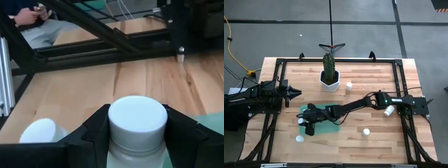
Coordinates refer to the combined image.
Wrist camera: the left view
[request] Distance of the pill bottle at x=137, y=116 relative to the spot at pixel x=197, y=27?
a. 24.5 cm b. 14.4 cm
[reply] a
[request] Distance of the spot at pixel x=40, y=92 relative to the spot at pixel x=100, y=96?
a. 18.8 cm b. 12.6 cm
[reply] b
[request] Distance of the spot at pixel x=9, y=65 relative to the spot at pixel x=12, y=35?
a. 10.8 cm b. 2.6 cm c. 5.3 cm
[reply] c
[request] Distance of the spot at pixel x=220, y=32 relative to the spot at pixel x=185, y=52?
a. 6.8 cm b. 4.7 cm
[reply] a
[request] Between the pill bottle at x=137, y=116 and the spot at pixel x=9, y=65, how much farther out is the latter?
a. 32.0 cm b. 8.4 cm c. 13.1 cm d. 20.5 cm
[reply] d
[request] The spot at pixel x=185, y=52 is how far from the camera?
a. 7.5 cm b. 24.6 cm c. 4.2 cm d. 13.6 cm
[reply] b
